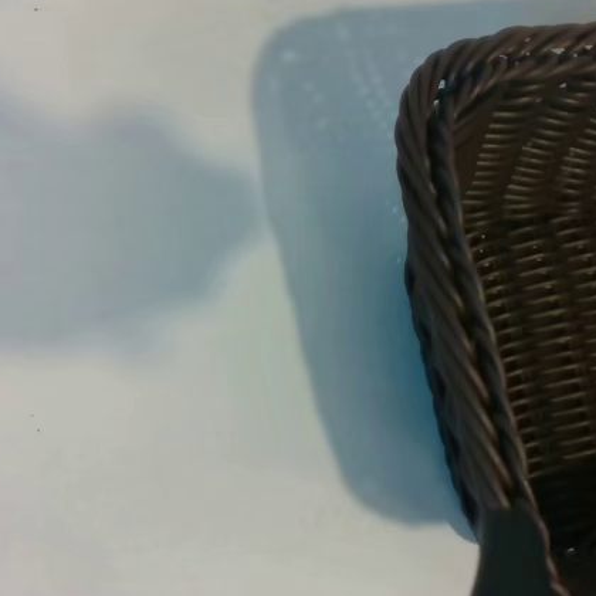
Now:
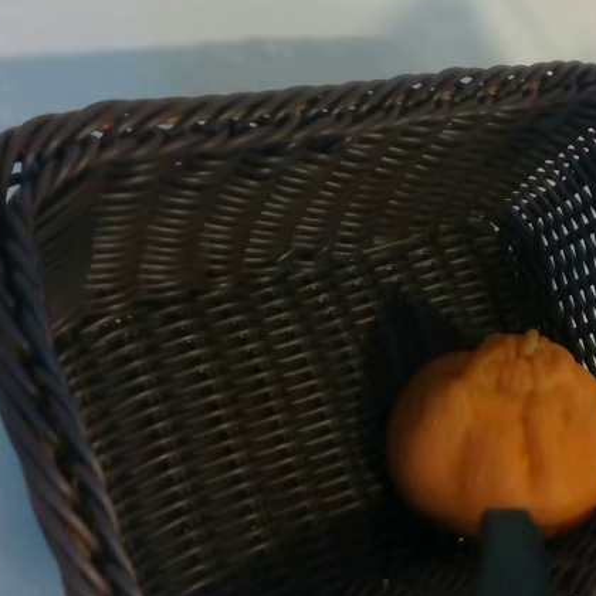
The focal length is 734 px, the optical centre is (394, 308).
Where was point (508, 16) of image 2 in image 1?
out of view
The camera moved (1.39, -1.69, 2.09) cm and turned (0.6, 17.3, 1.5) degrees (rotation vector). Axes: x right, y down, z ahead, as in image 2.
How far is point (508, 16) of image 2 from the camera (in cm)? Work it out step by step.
In image 1: out of view, so can't triangulate
Depth: about 37.6 cm
